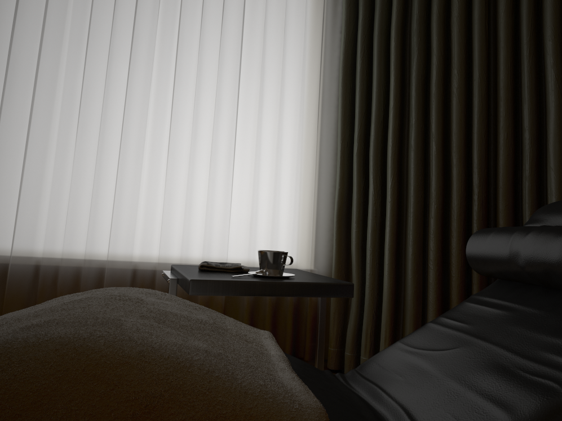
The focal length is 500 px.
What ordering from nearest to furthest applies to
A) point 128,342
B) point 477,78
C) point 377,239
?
point 128,342, point 477,78, point 377,239

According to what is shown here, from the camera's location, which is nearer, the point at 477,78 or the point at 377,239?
the point at 477,78

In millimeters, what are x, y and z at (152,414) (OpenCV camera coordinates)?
(-160, 254, 648)

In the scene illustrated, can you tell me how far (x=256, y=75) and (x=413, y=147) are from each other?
0.91m

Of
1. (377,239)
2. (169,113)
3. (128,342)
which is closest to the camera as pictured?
(128,342)

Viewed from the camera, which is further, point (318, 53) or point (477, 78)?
point (318, 53)

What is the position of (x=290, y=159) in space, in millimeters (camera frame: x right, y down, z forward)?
(47, -271, 2597)

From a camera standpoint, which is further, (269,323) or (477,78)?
(269,323)

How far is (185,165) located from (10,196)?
0.83 metres

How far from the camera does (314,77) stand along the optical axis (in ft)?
8.65

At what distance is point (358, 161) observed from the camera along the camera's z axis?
2430 millimetres

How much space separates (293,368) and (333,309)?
56.3 inches

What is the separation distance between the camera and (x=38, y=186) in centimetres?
236

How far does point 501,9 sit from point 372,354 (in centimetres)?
164

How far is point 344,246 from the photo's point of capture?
2499 millimetres

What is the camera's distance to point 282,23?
2607 mm

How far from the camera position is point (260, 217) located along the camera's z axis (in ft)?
8.39

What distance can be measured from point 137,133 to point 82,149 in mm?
270

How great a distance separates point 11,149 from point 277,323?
1.54 m

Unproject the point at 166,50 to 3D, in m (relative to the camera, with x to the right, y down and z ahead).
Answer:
(-0.59, -0.82, 2.49)

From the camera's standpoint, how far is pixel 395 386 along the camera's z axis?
1.09 metres

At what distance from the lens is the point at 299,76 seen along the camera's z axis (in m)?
2.61

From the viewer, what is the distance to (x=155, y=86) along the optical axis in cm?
249
